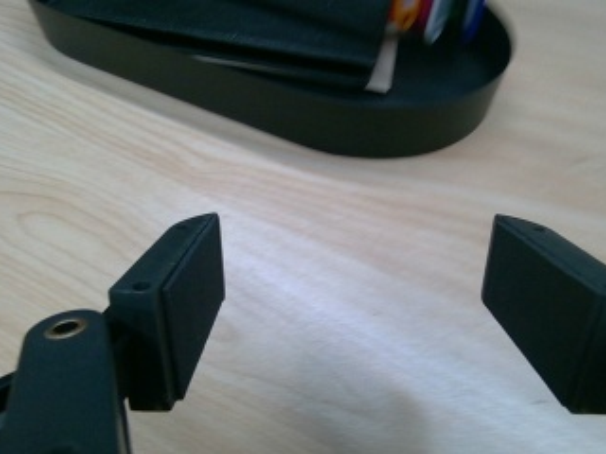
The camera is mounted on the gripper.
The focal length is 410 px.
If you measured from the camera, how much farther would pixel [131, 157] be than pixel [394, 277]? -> around 0.037m
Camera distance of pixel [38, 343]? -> around 0.062m
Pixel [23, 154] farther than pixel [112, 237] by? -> around 0.028m
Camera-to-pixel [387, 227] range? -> around 0.165m
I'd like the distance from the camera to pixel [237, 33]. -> around 0.217m
